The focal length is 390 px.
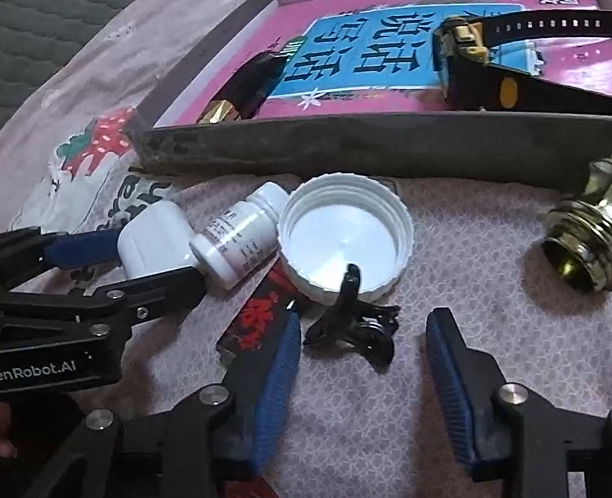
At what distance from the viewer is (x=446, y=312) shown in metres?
0.113

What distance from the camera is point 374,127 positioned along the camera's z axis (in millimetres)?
144

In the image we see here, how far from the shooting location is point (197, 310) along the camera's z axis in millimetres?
174

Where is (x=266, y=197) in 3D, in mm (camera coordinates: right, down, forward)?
(-17, -22, 169)

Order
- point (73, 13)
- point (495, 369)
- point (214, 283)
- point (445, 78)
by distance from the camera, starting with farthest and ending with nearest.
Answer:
point (73, 13) > point (214, 283) > point (445, 78) > point (495, 369)

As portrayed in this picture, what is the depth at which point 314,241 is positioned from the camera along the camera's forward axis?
0.142 m

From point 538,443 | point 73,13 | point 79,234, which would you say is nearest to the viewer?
point 538,443

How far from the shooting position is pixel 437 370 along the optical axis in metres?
0.102

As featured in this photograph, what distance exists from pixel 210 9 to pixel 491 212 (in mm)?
429

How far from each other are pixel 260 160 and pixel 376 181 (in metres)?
0.066

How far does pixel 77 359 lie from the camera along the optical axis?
0.108 metres

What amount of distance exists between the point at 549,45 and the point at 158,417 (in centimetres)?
24.8

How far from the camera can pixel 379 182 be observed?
166mm

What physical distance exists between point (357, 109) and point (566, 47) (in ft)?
0.426

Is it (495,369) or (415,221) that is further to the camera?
(415,221)

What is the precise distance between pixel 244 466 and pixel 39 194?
1.103 ft

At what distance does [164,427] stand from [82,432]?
0.019 meters

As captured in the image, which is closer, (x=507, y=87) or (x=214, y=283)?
(x=507, y=87)

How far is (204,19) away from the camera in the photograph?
1.263 feet

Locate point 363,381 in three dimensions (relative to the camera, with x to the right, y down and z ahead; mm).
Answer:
(18, 45, 126)

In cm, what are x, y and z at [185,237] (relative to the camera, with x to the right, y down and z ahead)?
(-6.1, -0.5, 19.0)

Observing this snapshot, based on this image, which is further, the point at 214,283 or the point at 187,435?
the point at 214,283

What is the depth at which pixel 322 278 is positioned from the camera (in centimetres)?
13.4
